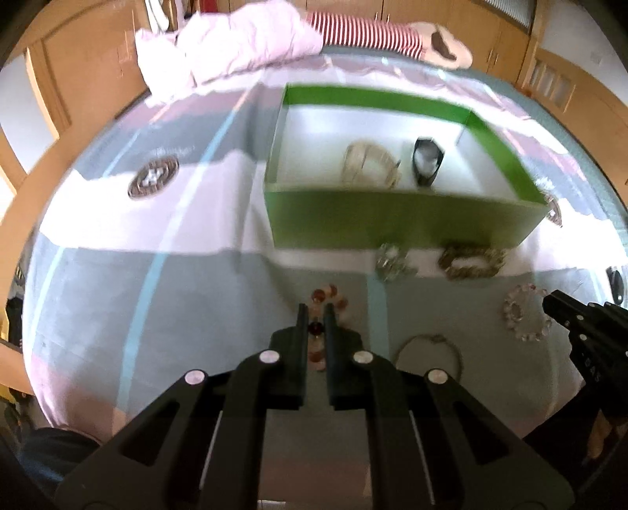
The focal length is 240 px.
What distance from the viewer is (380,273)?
191 millimetres

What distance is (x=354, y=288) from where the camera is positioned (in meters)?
0.186

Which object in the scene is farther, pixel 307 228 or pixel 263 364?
pixel 307 228

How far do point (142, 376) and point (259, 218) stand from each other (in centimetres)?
17.6

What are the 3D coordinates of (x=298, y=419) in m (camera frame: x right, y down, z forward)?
(-0.010, 0.112, 0.131)

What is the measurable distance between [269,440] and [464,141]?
1.401 ft

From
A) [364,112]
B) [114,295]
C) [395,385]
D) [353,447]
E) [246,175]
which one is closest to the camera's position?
[395,385]

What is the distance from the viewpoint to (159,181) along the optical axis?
0.255 m

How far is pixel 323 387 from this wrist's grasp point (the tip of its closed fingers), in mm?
60

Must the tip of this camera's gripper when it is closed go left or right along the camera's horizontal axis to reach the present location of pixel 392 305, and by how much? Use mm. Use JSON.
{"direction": "right", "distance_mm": 61}

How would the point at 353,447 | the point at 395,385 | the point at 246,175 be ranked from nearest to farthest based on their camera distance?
the point at 395,385 → the point at 353,447 → the point at 246,175

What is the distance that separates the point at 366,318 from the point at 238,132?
0.298 m

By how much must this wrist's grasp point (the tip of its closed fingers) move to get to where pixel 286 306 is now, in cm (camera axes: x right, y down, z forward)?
(-2.0, 0.7, 4.2)

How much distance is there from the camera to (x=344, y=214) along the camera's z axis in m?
0.164

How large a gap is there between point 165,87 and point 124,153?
23.1cm

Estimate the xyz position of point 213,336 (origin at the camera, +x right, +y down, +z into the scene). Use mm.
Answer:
(-75, 65, 160)

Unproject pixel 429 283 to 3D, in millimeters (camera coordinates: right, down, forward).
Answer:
(98, 29, 188)

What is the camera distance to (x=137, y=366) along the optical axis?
13.9 cm

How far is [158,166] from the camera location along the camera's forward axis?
272 mm

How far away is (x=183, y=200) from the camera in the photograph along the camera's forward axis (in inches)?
9.26

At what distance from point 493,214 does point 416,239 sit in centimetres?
7.4

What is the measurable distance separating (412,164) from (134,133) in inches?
19.53

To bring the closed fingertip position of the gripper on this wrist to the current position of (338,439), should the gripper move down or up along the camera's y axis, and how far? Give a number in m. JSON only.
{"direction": "down", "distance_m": 0.092}

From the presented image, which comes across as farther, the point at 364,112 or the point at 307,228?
the point at 364,112

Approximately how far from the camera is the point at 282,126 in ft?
0.756

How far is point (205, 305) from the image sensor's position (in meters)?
0.173

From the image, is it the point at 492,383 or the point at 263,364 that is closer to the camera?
the point at 263,364
